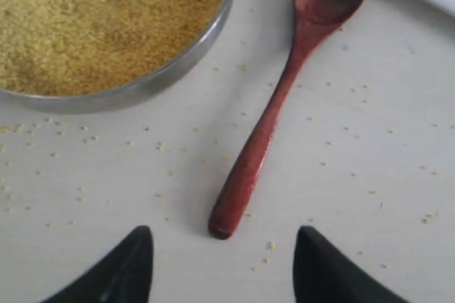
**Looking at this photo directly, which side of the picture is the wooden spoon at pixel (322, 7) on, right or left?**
right

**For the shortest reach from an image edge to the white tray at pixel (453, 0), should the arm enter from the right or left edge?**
right

